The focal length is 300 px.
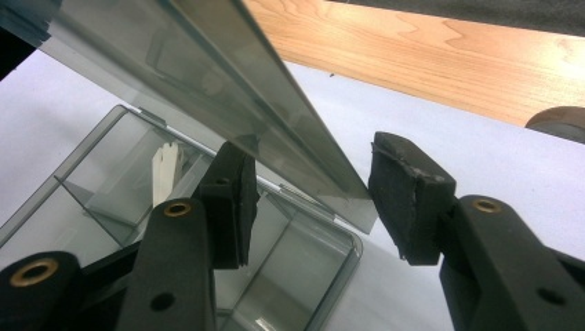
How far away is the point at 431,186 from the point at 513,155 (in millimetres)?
118

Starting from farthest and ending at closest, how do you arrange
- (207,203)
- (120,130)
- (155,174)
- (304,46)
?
(304,46) → (120,130) → (155,174) → (207,203)

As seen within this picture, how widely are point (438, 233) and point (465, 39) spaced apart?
212 mm

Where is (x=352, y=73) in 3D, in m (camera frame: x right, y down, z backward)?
(0.050, -0.076, -0.246)

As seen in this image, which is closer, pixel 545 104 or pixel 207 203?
pixel 207 203

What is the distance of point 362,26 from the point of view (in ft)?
0.88

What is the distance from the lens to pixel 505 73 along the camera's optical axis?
0.674ft

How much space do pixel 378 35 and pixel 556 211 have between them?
0.18m

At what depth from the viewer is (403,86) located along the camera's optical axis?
22.6cm

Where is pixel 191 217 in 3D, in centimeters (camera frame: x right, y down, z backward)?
(-2.3, 1.2, -7.0)

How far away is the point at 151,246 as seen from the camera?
0.200 ft

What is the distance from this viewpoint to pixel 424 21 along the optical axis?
249 millimetres

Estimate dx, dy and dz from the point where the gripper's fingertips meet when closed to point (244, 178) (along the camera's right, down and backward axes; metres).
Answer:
(-0.022, -0.005, 0.026)

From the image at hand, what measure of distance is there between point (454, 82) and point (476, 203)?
0.569 ft

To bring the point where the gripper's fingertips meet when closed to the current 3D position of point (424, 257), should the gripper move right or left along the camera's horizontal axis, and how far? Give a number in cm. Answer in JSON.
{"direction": "right", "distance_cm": 2.7}

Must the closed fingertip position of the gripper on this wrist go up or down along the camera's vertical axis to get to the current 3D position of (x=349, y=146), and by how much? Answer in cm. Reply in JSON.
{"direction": "up", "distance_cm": 2.1}

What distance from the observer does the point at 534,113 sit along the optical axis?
187 millimetres

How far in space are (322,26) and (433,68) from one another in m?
0.11

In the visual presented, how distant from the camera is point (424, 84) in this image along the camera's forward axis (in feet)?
0.72

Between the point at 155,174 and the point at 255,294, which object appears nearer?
the point at 255,294

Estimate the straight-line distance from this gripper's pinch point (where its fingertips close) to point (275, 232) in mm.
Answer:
70

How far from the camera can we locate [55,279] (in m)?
0.05

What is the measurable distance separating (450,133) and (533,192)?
50 millimetres

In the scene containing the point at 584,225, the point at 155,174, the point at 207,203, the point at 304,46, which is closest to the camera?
the point at 207,203

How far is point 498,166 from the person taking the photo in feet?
0.52

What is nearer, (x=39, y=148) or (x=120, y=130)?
(x=120, y=130)

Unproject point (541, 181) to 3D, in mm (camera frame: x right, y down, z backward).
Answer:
(126, 8, -149)
